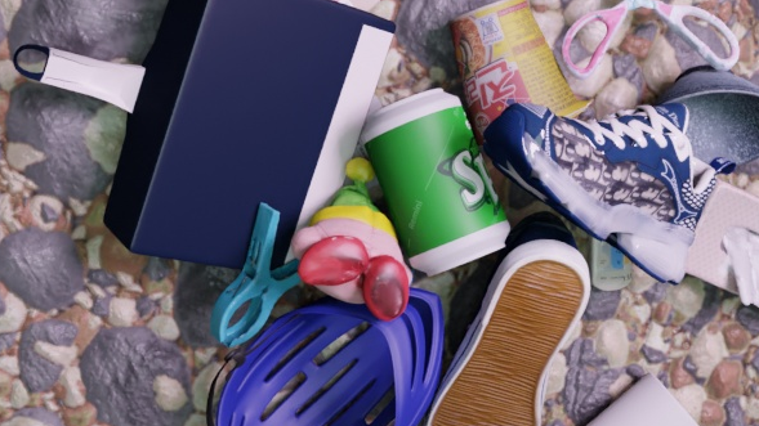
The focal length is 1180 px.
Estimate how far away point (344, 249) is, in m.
0.92
